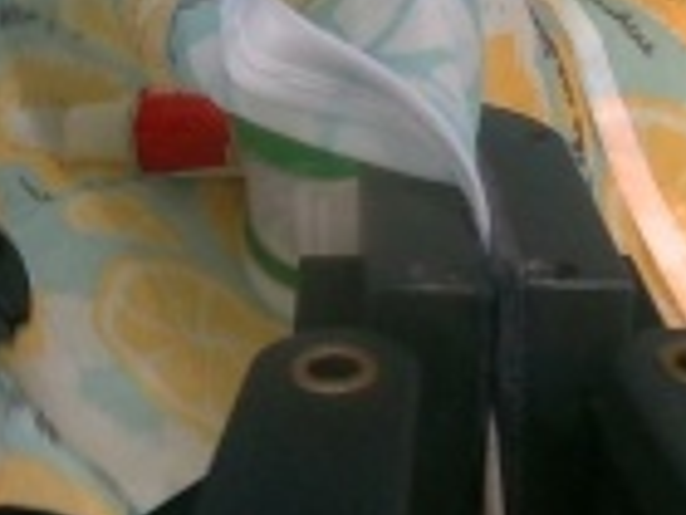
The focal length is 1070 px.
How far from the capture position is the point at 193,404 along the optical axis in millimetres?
224

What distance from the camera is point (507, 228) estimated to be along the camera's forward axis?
88mm

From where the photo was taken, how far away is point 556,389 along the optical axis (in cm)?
8.0

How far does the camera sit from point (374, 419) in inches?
2.69

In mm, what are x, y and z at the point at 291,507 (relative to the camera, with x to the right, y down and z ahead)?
(-3, 14, 61)

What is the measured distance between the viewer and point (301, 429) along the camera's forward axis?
0.067 meters

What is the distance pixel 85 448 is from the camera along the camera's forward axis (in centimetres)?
22.2

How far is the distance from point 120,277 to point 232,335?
0.090ft

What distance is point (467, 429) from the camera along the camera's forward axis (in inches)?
3.26

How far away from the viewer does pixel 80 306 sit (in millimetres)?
229

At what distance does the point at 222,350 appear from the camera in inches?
9.00

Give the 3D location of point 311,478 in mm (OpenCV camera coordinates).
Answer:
(-2, 13, 63)

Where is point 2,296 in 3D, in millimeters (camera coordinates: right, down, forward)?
(-48, 5, 152)
